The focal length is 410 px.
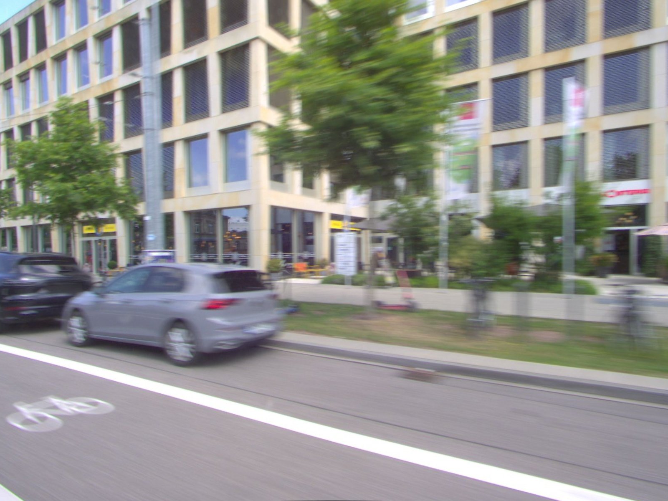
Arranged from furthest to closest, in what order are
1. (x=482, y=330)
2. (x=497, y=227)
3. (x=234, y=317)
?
(x=497, y=227), (x=482, y=330), (x=234, y=317)

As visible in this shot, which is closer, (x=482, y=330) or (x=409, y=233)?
(x=482, y=330)

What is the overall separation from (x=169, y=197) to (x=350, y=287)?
12.6 meters

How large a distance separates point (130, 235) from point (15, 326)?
56.3 ft

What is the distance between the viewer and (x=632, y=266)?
78.9ft

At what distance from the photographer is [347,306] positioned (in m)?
11.1

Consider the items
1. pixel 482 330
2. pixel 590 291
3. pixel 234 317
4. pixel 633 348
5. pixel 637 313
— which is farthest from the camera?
pixel 590 291

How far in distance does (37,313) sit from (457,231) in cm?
1337

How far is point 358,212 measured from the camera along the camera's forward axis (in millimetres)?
27236

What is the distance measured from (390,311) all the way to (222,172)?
13684mm

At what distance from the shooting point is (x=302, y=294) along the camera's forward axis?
13.7 meters

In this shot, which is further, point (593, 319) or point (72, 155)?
point (72, 155)

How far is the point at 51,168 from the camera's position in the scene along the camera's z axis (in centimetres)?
1553

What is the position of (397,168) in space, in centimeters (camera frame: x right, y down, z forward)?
(141, -176, 916)

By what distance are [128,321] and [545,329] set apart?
771cm

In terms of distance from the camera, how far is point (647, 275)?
65.4 feet

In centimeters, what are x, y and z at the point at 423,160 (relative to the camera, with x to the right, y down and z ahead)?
(168, -163, 773)

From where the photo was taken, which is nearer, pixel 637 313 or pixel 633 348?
pixel 633 348

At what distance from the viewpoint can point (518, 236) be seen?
14.1 metres

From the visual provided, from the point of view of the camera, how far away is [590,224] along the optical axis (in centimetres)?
1239

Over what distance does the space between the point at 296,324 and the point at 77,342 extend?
160 inches

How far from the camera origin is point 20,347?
6.96m

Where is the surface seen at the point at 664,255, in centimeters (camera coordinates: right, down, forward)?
(1562, 24, 1955)
